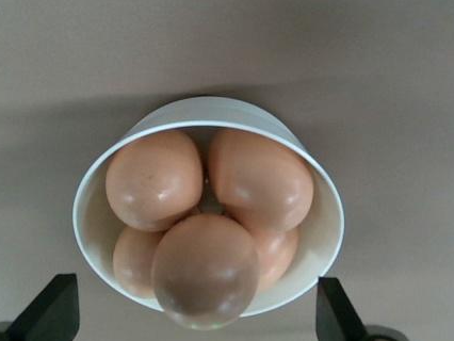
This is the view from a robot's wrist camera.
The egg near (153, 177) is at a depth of 7 in.
